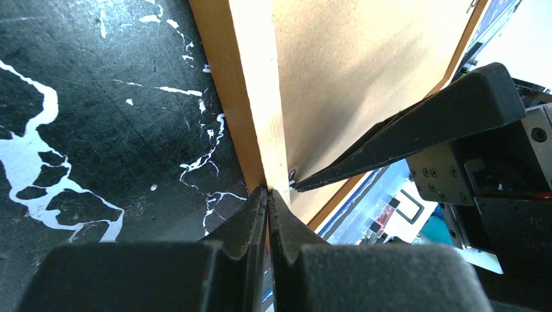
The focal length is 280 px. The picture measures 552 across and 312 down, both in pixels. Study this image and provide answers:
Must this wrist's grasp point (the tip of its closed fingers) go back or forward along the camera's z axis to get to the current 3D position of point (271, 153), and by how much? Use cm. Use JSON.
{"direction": "back", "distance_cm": 2.5}

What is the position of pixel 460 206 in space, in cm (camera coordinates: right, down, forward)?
(11.6, 2.9, 17.0)

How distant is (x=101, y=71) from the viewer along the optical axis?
0.247 feet

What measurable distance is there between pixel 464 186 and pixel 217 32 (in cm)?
14.2

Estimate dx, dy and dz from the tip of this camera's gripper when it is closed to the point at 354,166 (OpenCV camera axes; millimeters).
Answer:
(49, -14, 6)

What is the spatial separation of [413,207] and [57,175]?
261.1 cm

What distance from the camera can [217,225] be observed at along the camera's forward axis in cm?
16.5

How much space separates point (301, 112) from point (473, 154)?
9.1 cm

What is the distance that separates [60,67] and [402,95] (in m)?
0.272

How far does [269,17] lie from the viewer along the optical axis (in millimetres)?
86

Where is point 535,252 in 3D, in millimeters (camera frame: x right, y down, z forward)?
(112, 40, 118)

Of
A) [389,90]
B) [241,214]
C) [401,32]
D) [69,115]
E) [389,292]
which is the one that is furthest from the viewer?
[389,90]

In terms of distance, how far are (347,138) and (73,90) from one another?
183 mm

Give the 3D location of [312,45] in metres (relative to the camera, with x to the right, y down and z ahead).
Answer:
(0.018, -0.050, 0.124)

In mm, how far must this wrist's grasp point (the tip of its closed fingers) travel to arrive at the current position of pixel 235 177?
18

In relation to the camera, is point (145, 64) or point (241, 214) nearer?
point (145, 64)

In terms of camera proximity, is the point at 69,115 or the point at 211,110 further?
the point at 211,110

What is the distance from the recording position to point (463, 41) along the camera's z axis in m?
0.325

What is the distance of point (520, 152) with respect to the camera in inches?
4.86

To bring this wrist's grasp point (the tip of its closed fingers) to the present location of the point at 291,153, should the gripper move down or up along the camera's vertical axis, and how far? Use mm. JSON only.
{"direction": "up", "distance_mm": 21}

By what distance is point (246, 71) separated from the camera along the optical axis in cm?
8.9

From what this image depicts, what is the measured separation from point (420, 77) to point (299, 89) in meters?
0.205

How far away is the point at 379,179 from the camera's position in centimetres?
49.2

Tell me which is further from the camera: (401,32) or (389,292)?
(401,32)

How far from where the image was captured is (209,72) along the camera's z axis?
0.102 meters

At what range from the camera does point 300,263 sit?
0.033 metres

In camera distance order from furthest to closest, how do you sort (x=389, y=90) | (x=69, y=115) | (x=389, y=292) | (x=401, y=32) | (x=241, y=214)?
(x=389, y=90), (x=401, y=32), (x=241, y=214), (x=69, y=115), (x=389, y=292)
